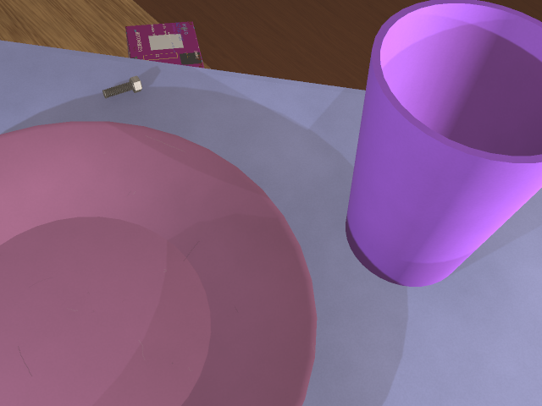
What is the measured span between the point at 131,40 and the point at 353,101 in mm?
292

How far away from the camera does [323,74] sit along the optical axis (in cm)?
219.4

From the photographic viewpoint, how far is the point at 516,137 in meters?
0.27

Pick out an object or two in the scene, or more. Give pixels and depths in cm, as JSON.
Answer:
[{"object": "cup", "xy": [472, 102], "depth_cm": 27.7}, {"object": "bolt", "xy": [124, 87], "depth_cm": 34.1}]

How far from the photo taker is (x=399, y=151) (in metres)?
0.22

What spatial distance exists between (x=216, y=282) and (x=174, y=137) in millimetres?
73

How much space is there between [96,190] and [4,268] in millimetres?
53

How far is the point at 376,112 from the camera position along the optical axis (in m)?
0.22

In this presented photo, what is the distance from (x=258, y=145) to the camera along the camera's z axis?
0.33 m

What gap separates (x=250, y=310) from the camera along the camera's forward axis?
26.5 centimetres

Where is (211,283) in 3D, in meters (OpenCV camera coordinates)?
(-0.026, 0.036, 0.277)

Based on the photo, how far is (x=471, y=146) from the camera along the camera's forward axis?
29.0cm

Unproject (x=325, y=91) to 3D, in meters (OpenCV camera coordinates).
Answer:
(0.031, -0.064, 0.362)

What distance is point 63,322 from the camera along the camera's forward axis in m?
0.26
